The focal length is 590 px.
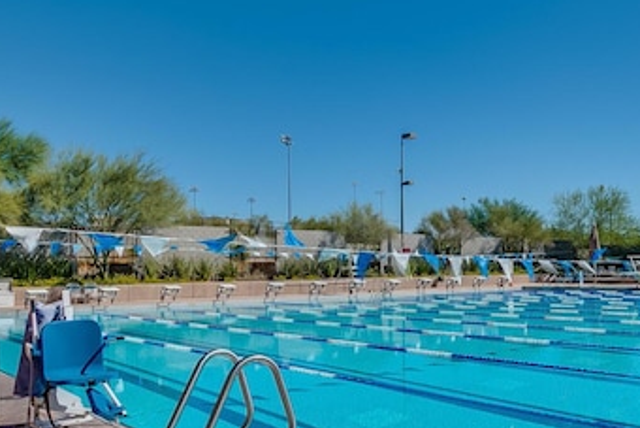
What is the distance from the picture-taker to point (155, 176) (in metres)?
30.2

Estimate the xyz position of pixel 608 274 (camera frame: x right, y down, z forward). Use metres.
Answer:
(14.90, 3.11, 28.60)

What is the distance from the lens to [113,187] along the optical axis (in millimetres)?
29051

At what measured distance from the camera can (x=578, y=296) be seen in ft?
70.8

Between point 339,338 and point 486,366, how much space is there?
4.24 meters

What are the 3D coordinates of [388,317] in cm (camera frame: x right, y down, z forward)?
(194, 290, 1623)

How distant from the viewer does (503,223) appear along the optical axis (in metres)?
50.3

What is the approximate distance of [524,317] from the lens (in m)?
15.2

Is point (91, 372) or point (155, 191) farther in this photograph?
point (155, 191)

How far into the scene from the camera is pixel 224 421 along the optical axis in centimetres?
628

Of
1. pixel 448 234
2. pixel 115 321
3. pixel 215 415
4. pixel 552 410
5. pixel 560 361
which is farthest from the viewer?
pixel 448 234

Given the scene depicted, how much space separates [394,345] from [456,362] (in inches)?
86.4

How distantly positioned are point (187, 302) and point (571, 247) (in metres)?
33.9

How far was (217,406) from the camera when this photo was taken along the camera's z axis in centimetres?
306

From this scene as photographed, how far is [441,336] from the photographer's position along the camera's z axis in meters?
12.2

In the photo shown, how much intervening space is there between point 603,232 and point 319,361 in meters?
48.5

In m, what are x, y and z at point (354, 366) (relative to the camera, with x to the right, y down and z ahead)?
(0.56, 2.39, 9.12)

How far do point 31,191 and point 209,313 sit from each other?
14.4 m

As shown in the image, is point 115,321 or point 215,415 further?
point 115,321

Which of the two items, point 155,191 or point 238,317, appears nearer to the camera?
point 238,317

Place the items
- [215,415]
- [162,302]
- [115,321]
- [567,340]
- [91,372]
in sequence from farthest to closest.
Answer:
1. [162,302]
2. [115,321]
3. [567,340]
4. [91,372]
5. [215,415]

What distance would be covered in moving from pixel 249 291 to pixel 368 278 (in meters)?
6.68

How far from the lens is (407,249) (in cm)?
3957
